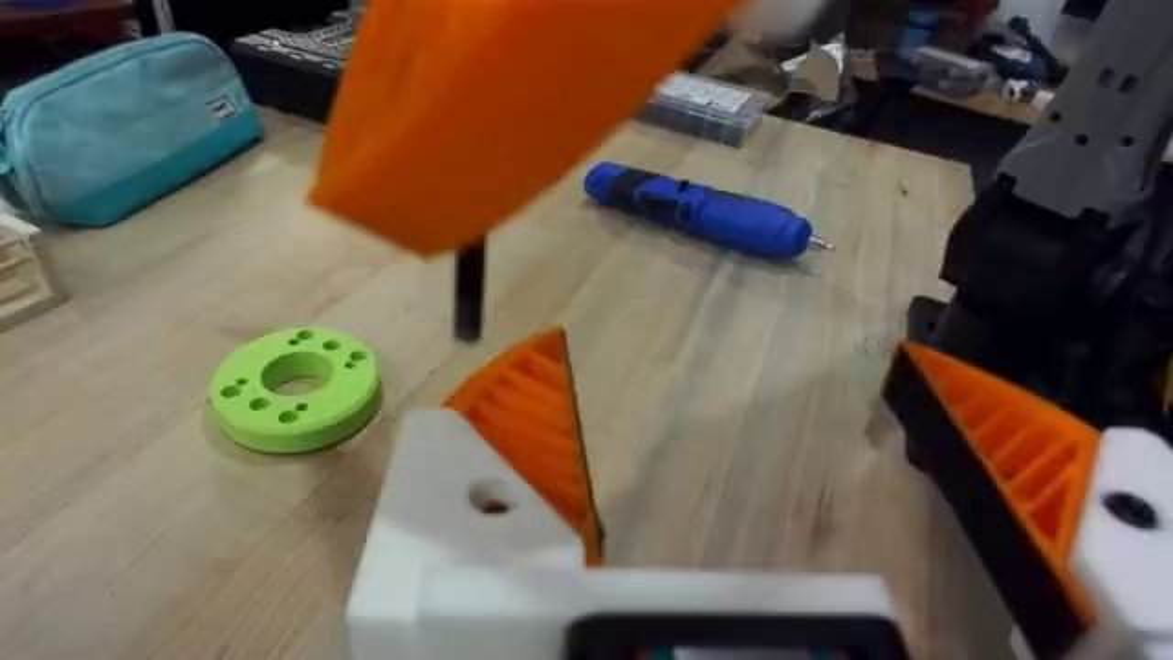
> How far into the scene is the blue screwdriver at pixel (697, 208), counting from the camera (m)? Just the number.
0.570
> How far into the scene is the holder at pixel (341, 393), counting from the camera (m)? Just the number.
0.365
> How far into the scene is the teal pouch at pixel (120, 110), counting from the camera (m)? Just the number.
0.508
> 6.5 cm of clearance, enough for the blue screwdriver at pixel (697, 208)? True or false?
True
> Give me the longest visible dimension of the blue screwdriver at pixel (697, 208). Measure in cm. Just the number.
22.8
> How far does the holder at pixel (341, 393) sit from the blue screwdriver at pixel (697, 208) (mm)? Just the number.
339
